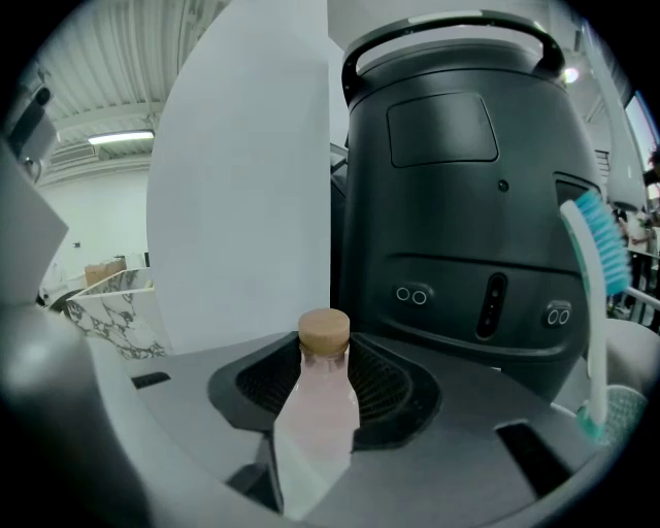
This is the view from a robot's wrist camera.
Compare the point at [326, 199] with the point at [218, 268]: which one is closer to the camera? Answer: The point at [218, 268].
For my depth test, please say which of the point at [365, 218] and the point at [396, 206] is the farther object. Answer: The point at [365, 218].
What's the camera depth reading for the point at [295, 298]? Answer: 0.223 metres.
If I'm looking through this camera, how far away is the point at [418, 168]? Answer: 0.187 metres.
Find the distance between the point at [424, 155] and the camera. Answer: 0.177 metres.
